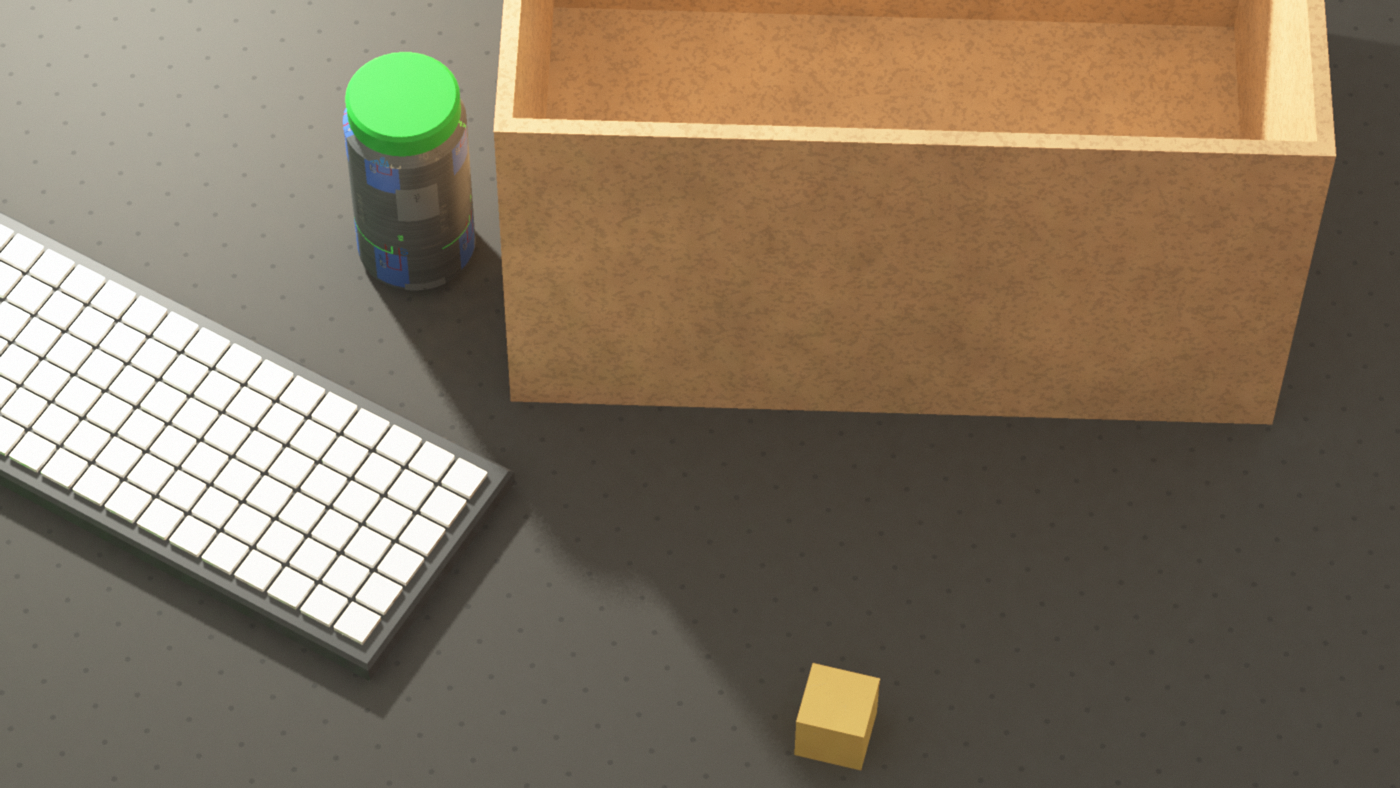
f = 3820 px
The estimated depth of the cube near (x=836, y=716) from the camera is 1.77 m.
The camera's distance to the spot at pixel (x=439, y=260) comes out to 1.92 m.
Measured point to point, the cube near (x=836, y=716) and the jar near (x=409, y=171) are 0.34 m apart.
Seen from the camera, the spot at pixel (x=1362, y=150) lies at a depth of 2.00 m.
